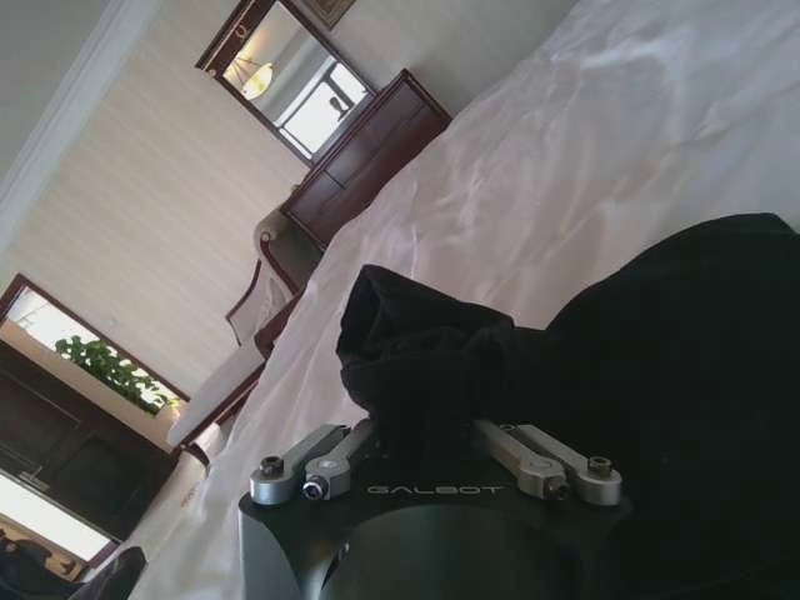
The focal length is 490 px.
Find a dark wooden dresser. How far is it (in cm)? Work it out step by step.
Location: (401, 121)
Opposite edges: (299, 224), (429, 94)
Apparent span = √((429 - 299)² + (224 - 94)²) = 184 px
Actual span ≈ 113.0 cm
Depth = focal length × actual span / apparent span = 490 × 113.0 / 184 = 300.9 cm
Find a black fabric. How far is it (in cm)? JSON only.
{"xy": [715, 321], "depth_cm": 21.2}
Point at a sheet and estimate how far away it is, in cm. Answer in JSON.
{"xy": [648, 124], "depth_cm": 44.7}
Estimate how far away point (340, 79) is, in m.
3.225
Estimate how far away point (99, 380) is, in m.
4.824
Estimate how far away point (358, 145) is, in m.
2.950
